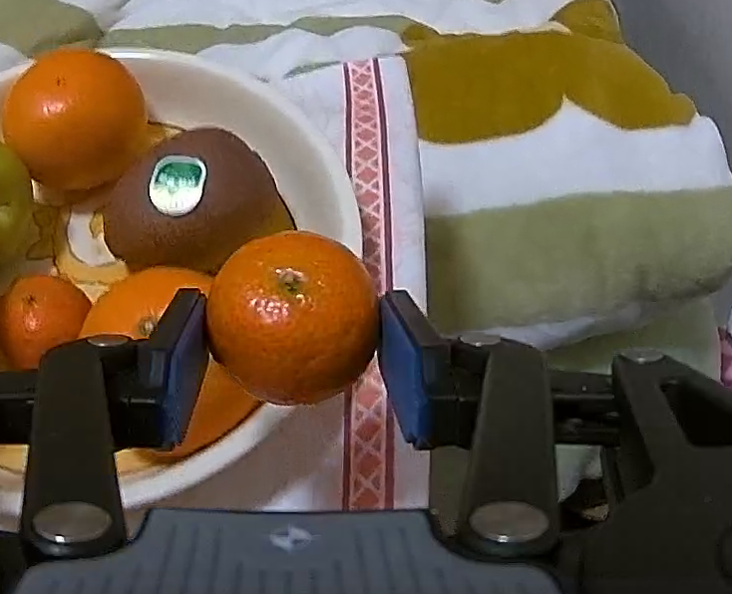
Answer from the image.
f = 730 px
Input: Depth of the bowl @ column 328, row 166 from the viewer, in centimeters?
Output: ~26.7 cm.
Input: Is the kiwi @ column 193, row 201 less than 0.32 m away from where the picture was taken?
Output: Yes.
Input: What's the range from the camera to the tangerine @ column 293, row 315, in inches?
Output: ~5.2 in.
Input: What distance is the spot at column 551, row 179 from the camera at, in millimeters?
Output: ~439 mm.
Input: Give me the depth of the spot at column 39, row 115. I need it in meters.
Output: ~0.255 m.
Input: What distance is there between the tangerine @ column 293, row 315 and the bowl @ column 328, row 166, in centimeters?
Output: ~14.5 cm.
